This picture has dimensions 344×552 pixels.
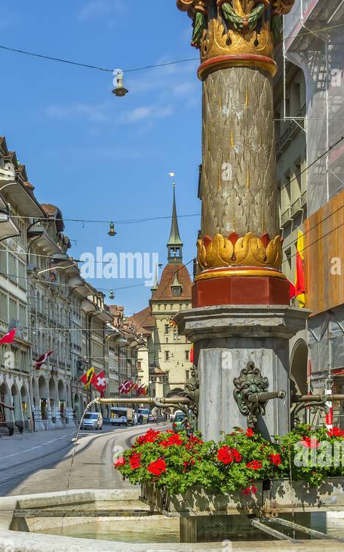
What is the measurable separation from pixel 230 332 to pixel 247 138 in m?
1.59

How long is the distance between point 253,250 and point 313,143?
964 inches

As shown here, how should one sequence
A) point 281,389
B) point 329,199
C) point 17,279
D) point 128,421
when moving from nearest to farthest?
1. point 281,389
2. point 329,199
3. point 17,279
4. point 128,421

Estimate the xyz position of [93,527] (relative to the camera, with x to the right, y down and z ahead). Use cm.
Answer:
(-52, 168, 599)

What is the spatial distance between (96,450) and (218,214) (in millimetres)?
24645

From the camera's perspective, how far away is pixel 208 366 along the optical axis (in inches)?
282

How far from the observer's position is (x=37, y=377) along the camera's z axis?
70438mm

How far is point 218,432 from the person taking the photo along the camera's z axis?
7.05 m

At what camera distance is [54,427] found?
2855 inches

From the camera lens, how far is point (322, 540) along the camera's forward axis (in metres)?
4.55

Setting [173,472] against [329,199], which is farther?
[329,199]

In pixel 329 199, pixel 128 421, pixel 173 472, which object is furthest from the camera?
pixel 128 421

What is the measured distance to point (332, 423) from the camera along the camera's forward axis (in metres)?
22.4

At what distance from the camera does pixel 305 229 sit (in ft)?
105

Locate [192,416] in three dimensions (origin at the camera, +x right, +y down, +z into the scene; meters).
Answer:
(0.17, 1.16, 7.44)

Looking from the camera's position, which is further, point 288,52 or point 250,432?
point 288,52

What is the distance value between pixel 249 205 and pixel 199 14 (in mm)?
1686

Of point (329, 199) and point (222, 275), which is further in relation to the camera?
point (329, 199)

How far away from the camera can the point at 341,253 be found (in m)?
27.1

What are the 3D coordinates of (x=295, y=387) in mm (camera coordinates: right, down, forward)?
(1013, 915, 7491)

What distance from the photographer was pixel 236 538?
16.8 feet

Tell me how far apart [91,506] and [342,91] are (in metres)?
23.3

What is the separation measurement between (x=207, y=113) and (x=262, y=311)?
1.75 metres
